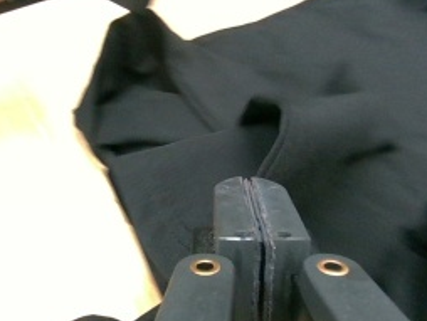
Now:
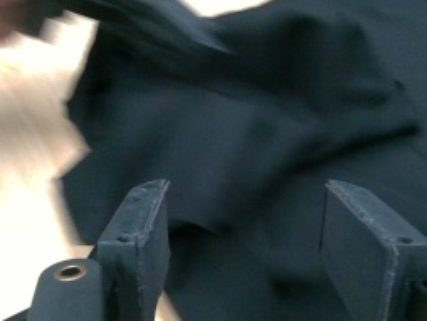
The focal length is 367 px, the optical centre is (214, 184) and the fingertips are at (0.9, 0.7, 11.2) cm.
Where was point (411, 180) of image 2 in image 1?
[382, 193]
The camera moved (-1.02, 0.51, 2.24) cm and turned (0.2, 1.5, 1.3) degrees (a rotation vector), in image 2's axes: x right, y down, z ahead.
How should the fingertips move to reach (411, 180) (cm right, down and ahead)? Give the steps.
In image 1: (382, 193)
Lens distortion: small
With the camera's turn undone = (382, 193) rotated by (-0.2, -1.5, -1.3) degrees = (371, 191)
Parallax in x = 371 - 411 = -40 px
Pixels from centre = 371 - 214 = 157 px
Depth = (focal length * move right - pixels from centre * move ahead) / parallax = (367 * (-1.02) - 157 * 2.24) / (-40) = (-374.34 - 351.68) / (-40) = -726.02 / (-40) = 18.2 cm
Right of the camera = (x - centre x) * depth / focal length = (411 - 214) * 18.2 / 367 = 9.8 cm
Down from the camera = (y - centre y) * depth / focal length = (180 - 184) * 18.2 / 367 = -0.2 cm
Offset = (right, down, depth) - fingertips = (9.8, -0.2, 18.2) - (0.9, 0.7, 11.2) = (8.9, -0.9, 7.0) cm
Between the fingers? no
